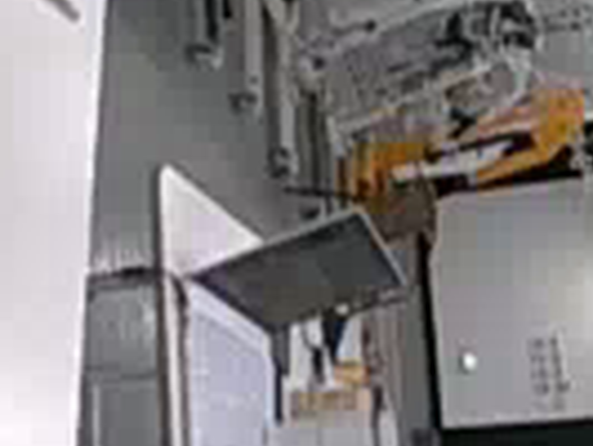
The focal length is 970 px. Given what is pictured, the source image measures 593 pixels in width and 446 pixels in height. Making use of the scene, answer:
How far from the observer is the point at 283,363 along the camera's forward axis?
165.9cm

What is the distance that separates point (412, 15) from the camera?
201.57 inches

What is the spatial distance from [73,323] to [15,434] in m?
0.11

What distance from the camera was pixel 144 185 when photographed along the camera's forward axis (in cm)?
312.9

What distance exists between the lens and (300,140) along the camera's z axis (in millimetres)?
5167

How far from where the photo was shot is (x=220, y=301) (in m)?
1.29

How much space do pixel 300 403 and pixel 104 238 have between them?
140.3cm

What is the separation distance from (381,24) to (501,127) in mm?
1643

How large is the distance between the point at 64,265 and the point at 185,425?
0.53 metres

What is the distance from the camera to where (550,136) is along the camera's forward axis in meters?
6.54

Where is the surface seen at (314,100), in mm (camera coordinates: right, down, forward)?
(92, -698, 5571)

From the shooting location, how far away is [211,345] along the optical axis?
1230mm

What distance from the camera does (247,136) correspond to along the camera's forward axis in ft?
14.16

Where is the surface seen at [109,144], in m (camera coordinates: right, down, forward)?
(-0.567, -0.233, 2.902)

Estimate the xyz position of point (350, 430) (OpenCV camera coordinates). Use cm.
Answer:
(8.1, 32.4, 150.6)

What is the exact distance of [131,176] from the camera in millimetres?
3023

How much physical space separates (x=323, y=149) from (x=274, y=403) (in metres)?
4.28
